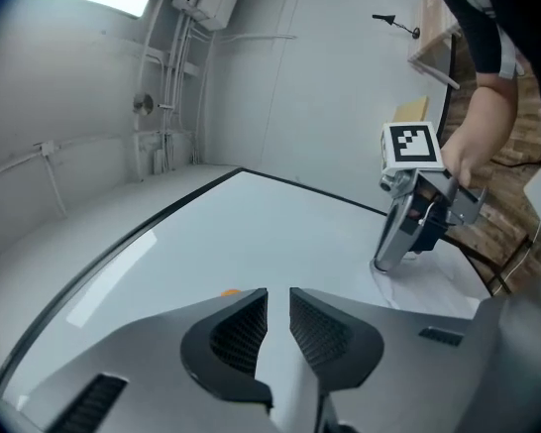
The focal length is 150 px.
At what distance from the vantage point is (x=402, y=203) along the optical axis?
0.486 feet

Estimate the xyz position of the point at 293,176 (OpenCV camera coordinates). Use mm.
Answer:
(294, -505, 1856)

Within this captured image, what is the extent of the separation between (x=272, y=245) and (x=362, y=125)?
1.877m

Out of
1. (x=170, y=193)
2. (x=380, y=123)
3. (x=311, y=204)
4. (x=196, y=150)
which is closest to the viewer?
(x=311, y=204)

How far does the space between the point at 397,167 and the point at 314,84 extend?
186.5cm

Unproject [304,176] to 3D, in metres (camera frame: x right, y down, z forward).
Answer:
(0.428, -0.499, 1.820)

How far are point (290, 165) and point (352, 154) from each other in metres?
0.755

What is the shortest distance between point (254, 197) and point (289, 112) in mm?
1695

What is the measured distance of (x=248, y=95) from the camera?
1.530m

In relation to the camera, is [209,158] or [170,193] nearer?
[170,193]

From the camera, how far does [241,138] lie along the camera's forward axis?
1.795 metres

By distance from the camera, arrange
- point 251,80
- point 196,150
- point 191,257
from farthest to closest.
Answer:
point 196,150
point 251,80
point 191,257

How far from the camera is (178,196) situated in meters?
1.107

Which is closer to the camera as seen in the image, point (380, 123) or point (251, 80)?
point (380, 123)

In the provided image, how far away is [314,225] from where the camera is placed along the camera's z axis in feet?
0.898

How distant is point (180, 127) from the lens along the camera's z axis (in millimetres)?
1519

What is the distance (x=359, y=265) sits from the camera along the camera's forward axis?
204 millimetres

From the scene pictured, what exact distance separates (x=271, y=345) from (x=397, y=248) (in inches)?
6.92

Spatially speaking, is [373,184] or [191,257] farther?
[373,184]

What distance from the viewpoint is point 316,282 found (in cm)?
17.0

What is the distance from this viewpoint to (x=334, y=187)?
5.807 feet

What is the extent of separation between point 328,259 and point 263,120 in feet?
6.222

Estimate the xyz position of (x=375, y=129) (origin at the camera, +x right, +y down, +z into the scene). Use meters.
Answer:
(1.177, -0.991, 1.339)
